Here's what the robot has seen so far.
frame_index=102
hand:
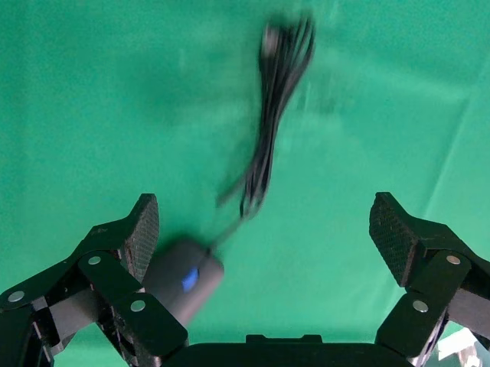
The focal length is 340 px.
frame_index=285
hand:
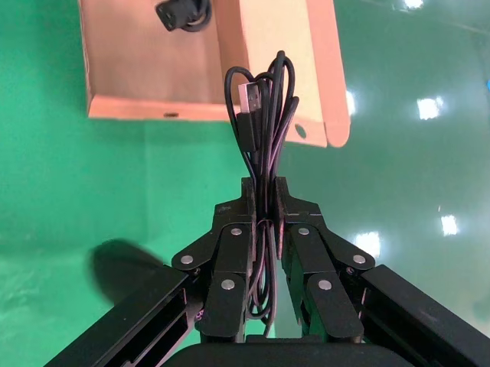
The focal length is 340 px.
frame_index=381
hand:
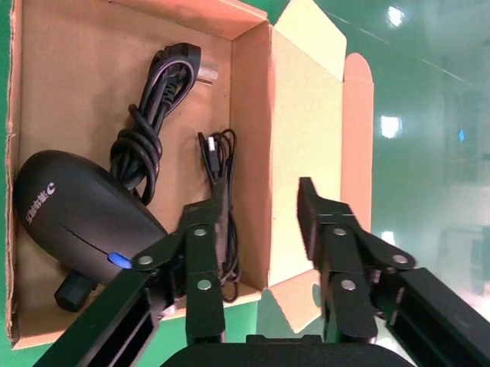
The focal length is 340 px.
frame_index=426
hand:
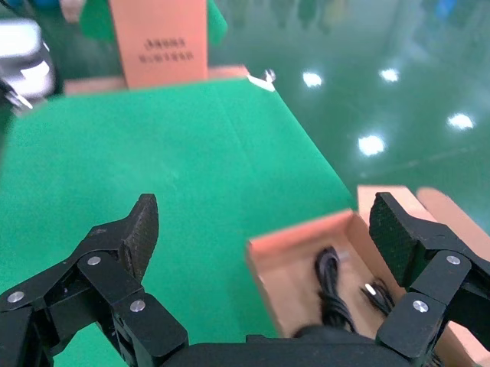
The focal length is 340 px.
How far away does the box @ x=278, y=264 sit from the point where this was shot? 49.2 cm
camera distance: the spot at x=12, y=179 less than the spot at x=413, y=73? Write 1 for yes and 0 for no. 1
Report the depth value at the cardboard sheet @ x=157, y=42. 131.9 cm
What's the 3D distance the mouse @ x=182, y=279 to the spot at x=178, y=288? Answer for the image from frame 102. 0.8 cm
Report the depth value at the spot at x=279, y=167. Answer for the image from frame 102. 27.5 cm
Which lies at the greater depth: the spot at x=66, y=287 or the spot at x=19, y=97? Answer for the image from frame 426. The spot at x=19, y=97
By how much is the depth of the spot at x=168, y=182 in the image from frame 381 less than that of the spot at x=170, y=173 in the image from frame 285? 12.7 cm
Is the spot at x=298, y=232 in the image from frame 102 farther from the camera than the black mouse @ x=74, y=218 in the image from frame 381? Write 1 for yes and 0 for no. 1
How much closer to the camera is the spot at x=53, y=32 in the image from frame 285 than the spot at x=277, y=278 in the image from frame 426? 12.0 cm
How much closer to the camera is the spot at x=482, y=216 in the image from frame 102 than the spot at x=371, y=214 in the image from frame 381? 12.5 cm
